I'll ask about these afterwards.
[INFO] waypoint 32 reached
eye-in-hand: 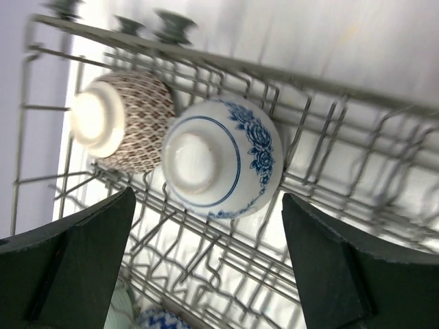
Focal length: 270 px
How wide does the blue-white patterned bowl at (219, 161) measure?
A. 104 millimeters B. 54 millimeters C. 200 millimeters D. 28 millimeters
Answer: A.
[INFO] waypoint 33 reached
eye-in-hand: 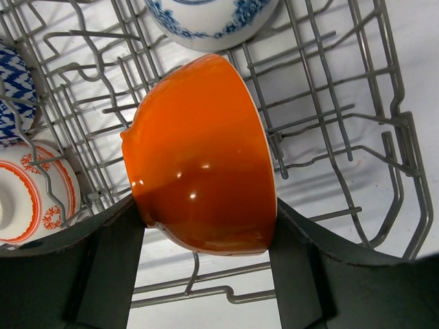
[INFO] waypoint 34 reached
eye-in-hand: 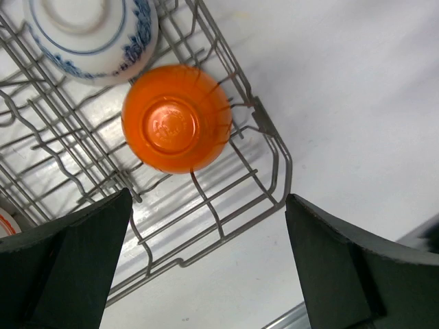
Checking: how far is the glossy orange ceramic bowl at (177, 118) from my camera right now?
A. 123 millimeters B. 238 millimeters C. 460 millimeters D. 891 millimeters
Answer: B.
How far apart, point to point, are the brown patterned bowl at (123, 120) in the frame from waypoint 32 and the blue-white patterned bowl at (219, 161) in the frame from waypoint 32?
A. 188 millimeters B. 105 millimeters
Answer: B.
